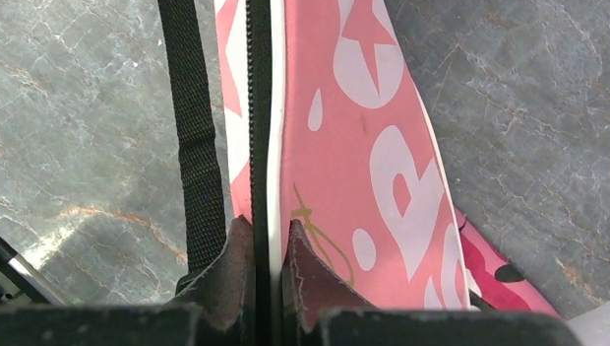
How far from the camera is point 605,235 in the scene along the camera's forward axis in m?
0.36

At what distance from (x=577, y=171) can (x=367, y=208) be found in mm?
233

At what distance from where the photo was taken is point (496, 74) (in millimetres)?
310

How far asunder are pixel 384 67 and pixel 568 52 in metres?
0.16

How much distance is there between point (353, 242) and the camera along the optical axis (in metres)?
0.18

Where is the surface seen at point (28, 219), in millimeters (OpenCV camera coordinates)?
(-232, 39, 339)

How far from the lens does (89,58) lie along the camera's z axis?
0.29 metres

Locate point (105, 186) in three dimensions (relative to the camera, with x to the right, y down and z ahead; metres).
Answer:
(-0.160, 0.011, 0.331)

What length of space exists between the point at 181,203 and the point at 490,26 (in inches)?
10.28

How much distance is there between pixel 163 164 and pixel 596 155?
33.1 centimetres

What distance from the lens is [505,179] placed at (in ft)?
1.11

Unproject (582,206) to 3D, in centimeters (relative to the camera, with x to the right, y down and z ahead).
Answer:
(22.1, 2.7, 35.1)

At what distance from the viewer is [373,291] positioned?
183 millimetres

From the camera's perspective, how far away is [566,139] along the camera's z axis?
329 mm

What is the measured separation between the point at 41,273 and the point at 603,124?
47.0 centimetres

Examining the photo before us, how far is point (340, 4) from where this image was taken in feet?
0.64

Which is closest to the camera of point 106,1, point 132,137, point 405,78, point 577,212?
point 405,78

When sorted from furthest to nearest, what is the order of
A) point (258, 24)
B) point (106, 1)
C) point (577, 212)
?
point (577, 212)
point (106, 1)
point (258, 24)

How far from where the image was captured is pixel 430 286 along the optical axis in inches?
9.34

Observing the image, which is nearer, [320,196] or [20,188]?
[320,196]

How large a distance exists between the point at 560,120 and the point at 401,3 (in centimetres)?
14.8

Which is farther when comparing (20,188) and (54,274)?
(54,274)

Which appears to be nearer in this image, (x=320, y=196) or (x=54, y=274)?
(x=320, y=196)
